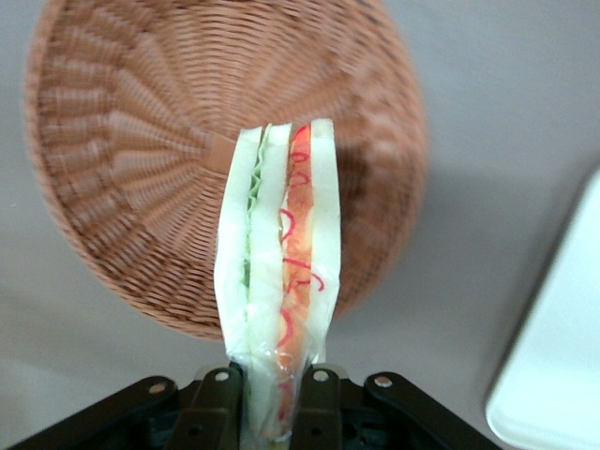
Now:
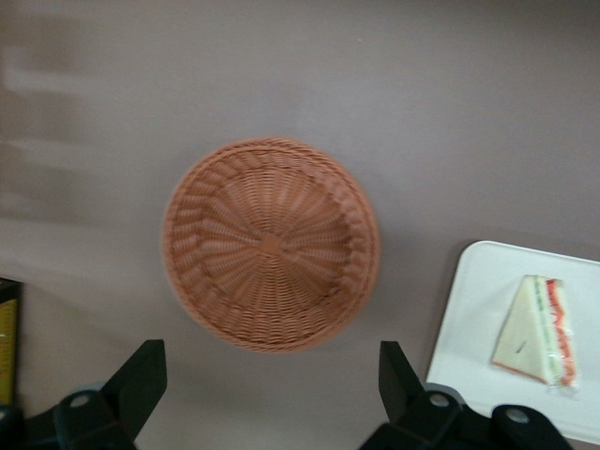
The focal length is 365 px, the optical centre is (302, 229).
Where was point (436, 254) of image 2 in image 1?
[534, 177]
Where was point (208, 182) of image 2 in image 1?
[97, 33]
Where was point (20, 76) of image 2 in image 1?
out of view
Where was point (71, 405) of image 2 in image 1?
on the gripper
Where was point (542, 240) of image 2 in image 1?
out of view
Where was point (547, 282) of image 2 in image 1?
out of view
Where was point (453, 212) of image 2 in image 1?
[584, 88]
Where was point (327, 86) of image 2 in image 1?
out of view
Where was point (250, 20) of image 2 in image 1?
out of view
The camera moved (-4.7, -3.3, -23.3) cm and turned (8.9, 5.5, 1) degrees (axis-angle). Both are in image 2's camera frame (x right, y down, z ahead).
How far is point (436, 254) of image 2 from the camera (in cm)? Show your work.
Match in image 1: (534, 177)
Lens distortion: small
With the camera's turn undone = (534, 177) rotated by (-8.9, -5.5, -1) degrees = (485, 232)
Parallax in x = 485 - 436 = 49 px
Pixels from centre = 485 - 302 = 183 px
Depth = (focal length * move right - pixels from centre * move ahead) / parallax = (365 * (-4.7) - 183 * (-23.3)) / 49 = (-1715.5 - (-4263.9)) / 49 = 2548.4 / 49 = 52.0 cm
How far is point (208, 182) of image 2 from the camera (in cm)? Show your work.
Match in image 1: (97, 33)
Lens distortion: small
With the camera's turn undone = (97, 33) rotated by (-8.9, -5.5, -1) degrees = (62, 96)
Parallax in x = 62 - 208 = -146 px
Pixels from centre = 62 - 302 = -240 px
Depth = (focal length * move right - pixels from centre * move ahead) / parallax = (365 * (-4.7) - (-240) * (-23.3)) / (-146) = (-1715.5 - 5592) / (-146) = -7307.5 / (-146) = 50.1 cm
